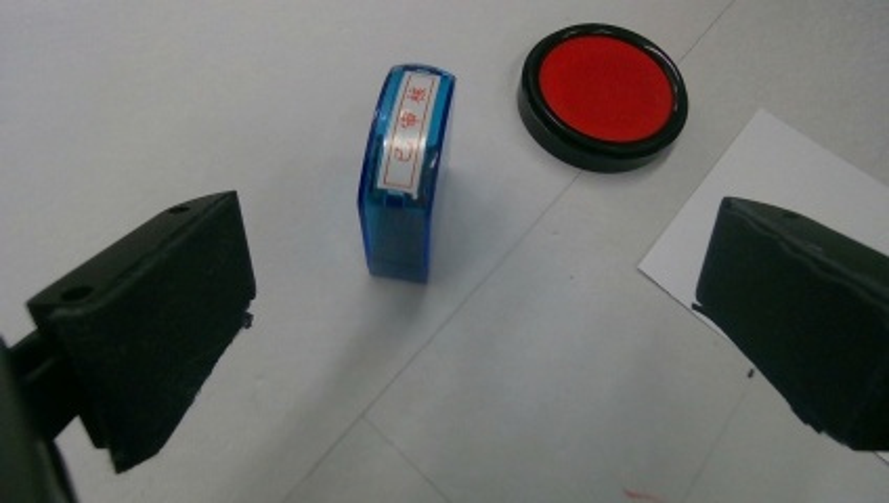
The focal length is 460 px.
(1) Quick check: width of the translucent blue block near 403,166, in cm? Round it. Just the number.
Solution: 2
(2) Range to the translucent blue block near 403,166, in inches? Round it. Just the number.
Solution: 4
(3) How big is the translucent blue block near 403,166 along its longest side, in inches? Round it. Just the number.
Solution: 3
